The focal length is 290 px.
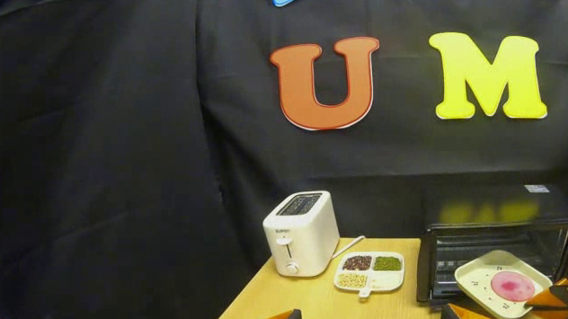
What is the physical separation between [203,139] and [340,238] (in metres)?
0.51

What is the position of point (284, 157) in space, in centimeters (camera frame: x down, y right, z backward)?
(-0.6, 0.1, -82.4)

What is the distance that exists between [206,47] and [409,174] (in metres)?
0.73

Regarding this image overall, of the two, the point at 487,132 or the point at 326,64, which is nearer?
the point at 487,132

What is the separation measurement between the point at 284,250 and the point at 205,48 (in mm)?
680

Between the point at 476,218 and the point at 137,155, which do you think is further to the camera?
the point at 137,155

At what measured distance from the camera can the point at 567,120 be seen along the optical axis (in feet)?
1.63

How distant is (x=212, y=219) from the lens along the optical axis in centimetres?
85.0

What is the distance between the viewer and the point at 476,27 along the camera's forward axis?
58.9 cm

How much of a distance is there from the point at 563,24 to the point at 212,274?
4.638 ft

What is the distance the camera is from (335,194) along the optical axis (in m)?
0.79

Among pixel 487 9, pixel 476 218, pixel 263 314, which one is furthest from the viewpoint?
pixel 487 9

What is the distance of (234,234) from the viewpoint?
0.90m

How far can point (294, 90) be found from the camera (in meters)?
0.78

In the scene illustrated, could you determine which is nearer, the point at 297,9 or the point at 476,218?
the point at 476,218

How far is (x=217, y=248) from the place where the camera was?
855 mm

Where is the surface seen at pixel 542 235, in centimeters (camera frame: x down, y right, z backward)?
(16.1, 49.2, -37.0)

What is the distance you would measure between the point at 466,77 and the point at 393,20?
10.78 inches

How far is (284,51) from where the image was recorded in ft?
2.53

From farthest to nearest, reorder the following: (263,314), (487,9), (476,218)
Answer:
(487,9)
(263,314)
(476,218)

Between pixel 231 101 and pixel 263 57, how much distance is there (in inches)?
6.60

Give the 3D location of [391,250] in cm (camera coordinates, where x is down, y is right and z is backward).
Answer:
(25.1, 25.4, -62.8)

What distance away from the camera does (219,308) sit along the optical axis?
2.736ft
